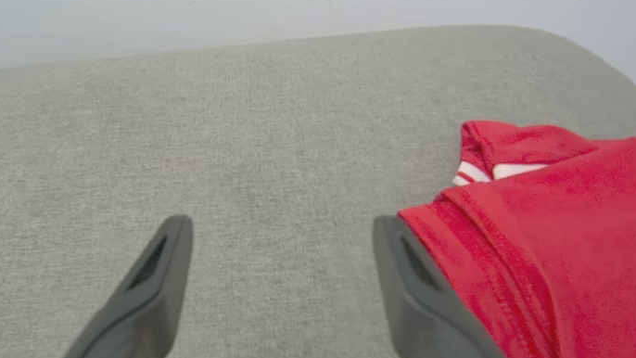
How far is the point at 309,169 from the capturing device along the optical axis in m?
0.243

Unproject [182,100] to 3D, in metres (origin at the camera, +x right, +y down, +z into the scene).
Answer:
(-0.091, -0.053, 0.300)

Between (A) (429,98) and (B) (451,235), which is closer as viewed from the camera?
(B) (451,235)

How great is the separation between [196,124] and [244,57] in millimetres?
108

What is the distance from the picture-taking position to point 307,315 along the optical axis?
17.8cm

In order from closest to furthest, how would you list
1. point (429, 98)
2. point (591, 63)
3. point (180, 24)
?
point (429, 98)
point (591, 63)
point (180, 24)

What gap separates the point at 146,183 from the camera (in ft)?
0.760

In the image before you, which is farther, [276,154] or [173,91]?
[173,91]

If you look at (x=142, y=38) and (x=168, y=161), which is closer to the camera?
(x=168, y=161)

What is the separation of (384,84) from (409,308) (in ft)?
0.822

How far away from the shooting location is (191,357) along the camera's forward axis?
162mm

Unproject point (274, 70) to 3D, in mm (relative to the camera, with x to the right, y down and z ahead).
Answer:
(-32, -80, 336)

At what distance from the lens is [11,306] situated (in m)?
0.173

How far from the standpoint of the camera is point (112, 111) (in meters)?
0.289

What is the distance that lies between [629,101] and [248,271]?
11.19 inches

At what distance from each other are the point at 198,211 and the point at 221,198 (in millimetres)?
13

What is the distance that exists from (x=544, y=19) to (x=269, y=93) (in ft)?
1.539

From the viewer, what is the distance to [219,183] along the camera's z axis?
233 millimetres

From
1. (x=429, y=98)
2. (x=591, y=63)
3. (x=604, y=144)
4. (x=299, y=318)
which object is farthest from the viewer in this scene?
(x=591, y=63)

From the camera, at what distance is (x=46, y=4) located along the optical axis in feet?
1.613

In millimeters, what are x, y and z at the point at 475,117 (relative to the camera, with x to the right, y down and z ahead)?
(95, -37, 286)

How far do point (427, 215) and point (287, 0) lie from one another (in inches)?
16.66

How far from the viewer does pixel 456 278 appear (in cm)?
16.7
